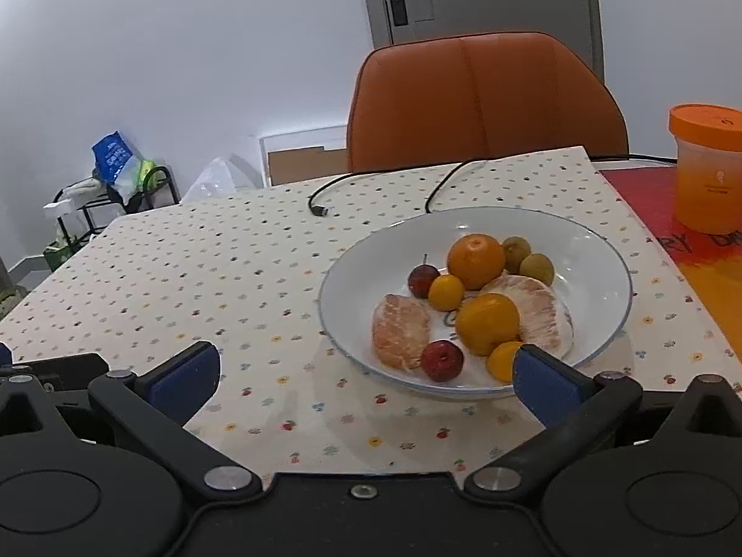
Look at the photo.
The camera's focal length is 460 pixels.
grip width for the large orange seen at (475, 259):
3.8 cm
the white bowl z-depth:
28.2 cm
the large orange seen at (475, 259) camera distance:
31.9 cm
